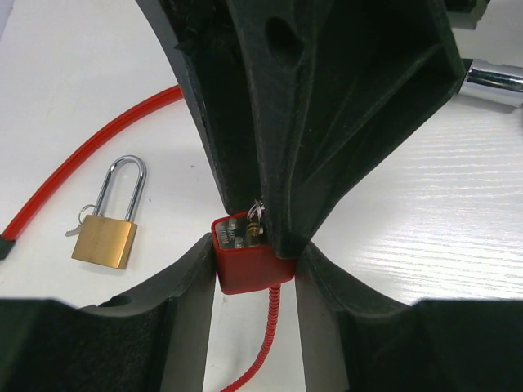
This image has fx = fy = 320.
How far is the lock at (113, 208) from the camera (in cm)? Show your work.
True span: about 11.4 cm
Endpoints: (98, 263), (128, 155)
Apparent span = sqrt((128 - 98)^2 + (263 - 155)^2) = 112 px
Distance = focal length * true span / apparent span = 320 * 11.4 / 112 = 32.6 cm
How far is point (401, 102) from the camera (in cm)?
9.8
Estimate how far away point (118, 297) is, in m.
0.076
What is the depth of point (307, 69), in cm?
6.1
